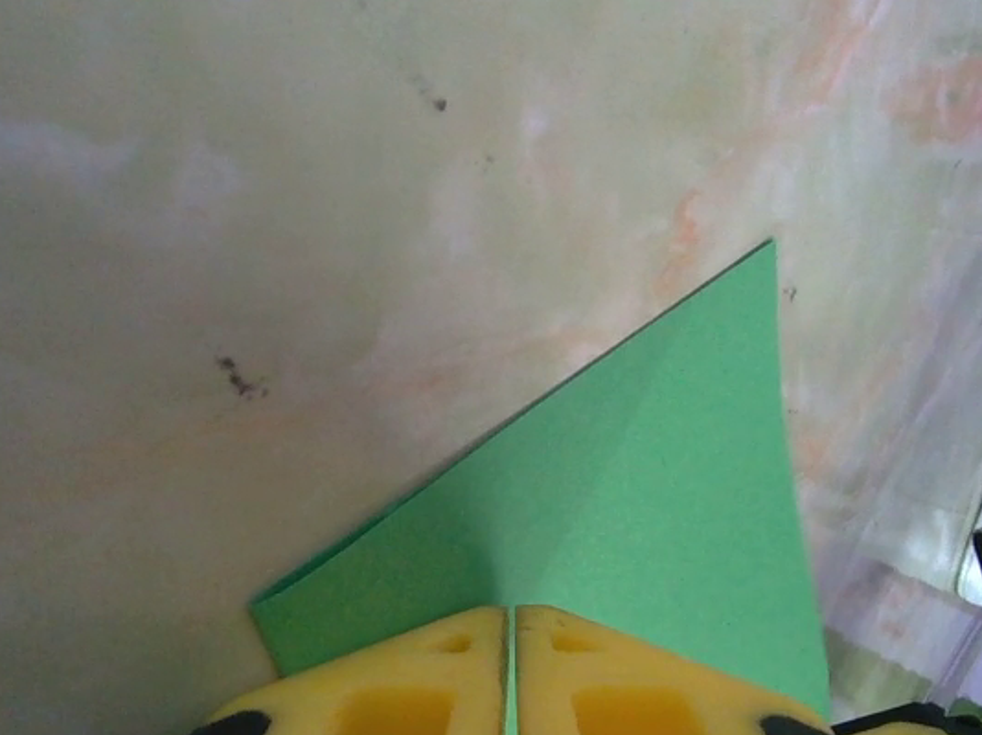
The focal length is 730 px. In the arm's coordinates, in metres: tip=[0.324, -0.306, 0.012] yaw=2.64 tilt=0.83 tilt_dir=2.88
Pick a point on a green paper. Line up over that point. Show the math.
Green paper: at (631, 502)
Where the gripper would land: (510, 594)
Gap right in the picture ≈ 0.025 m
Gap up in the picture ≈ 0.005 m
Picture right, in the arm's axes = (cos(yaw), sin(yaw)) = (cos(2.64), sin(2.64)) = (-0.877, 0.481)
Picture up, in the arm's axes = (-sin(yaw), cos(yaw)) = (-0.481, -0.877)
Move = gap right × picture right + gap up × picture up = 0.025 × (-0.877, 0.481) + 0.005 × (-0.481, -0.877) = (-0.024, 0.008) m
Target = tip + move = (0.324, -0.306) + (-0.024, 0.008) = (0.300, -0.298) m
Length of the move = √((-0.024)² + 0.008²) = 0.025 m
Lined up to begin with (within 0.02 m)? 0.025 ≥ 0.02, so no
